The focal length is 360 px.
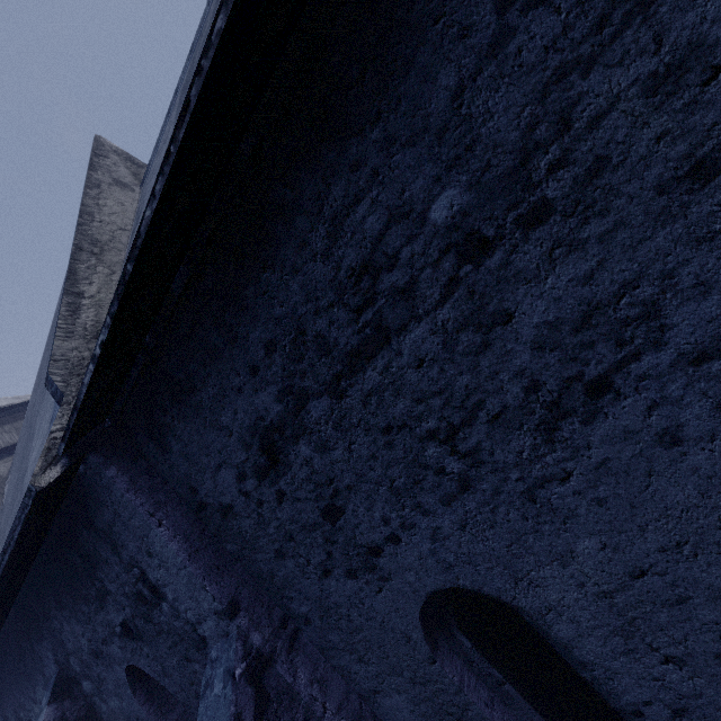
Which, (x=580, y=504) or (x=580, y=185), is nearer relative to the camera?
(x=580, y=185)

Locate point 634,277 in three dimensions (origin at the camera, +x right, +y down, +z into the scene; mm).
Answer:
(1336, -403, 1756)

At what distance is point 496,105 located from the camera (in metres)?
1.78

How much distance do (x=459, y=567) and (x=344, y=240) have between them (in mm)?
2404

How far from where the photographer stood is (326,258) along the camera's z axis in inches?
91.8

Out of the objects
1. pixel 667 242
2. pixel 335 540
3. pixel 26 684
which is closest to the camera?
pixel 667 242

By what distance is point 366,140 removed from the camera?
204 cm

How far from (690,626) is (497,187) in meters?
2.74

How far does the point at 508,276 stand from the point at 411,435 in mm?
1174

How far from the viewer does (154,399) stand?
3352 mm

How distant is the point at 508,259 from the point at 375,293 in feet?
2.58

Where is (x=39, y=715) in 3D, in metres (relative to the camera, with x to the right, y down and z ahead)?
(-4.57, 5.07, 5.14)

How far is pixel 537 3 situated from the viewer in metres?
1.62

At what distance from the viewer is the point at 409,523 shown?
2.65m

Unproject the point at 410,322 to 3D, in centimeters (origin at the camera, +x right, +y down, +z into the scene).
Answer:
(31, -23, 224)

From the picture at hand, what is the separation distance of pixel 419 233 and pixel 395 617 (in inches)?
117

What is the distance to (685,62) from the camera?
1.50 metres

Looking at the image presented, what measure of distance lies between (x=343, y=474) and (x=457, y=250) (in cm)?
180

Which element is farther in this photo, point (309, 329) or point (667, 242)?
point (309, 329)

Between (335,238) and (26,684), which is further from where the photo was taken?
(26,684)

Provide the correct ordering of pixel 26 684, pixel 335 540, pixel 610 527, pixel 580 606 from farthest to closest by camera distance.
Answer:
1. pixel 26 684
2. pixel 335 540
3. pixel 580 606
4. pixel 610 527

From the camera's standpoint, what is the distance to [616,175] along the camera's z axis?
1678 millimetres

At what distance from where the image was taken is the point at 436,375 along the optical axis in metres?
2.27
